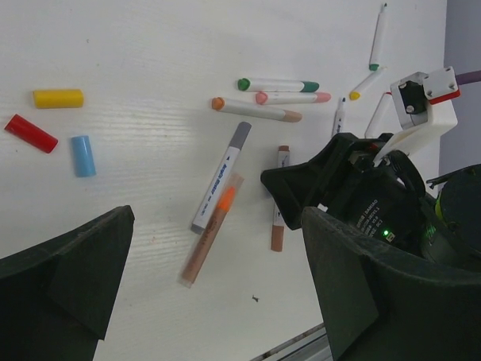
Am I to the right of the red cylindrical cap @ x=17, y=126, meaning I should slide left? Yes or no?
yes
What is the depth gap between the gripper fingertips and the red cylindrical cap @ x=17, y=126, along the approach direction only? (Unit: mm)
The fingertips would draw level with the red cylindrical cap @ x=17, y=126 after a forward move of 72 mm.
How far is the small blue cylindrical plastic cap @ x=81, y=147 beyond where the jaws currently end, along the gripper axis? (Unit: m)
Along the tool axis, the small blue cylindrical plastic cap @ x=81, y=147 sits beyond the tool tip by 0.080 m.
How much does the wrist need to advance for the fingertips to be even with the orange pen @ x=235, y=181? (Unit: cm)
Along the gripper's pointing direction, the orange pen @ x=235, y=181 lies ahead of the fingertips by 11.6 cm.
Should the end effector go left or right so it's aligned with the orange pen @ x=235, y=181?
The orange pen @ x=235, y=181 is positioned to the gripper's right.
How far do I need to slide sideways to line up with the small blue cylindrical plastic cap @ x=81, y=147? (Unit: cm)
Measured left/right from the fingertips, the small blue cylindrical plastic cap @ x=81, y=147 sits 10.3 cm to the left.
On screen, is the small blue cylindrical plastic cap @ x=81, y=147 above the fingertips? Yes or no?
Yes.
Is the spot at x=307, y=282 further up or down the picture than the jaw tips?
The spot at x=307, y=282 is further down in the picture.
